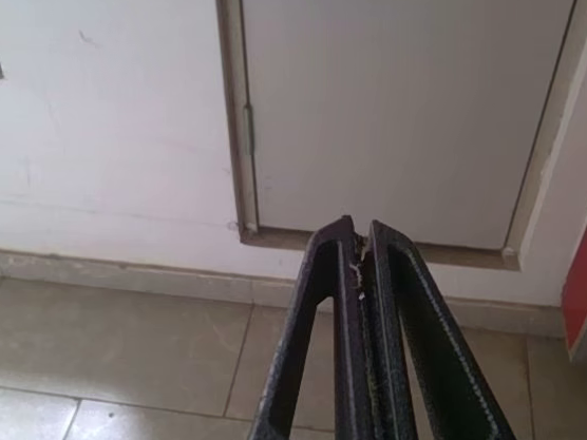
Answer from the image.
nearer the camera? the point at <544, 48> or the point at <186, 393>
=> the point at <544, 48>
What depth does the camera see the point at <91, 294> at, in inches?
=> 59.4 in
Estimate the real-world distance between the point at <404, 107> and the point at <429, 220>. Report lengths in inches.
=> 10.1 in
Estimate how far from the lens the point at <429, 220> is. Report lengths in inches.
=> 51.7 in
Compute the depth of the point at <404, 107> in camera coordinates. Report lengths in inches.
=> 45.4 in
What distance is the point at <515, 5> from the camera at, in inches?
=> 39.8 in
Estimate how far from the lens the point at <503, 99> is. Report lengths in inches.
=> 44.0 in
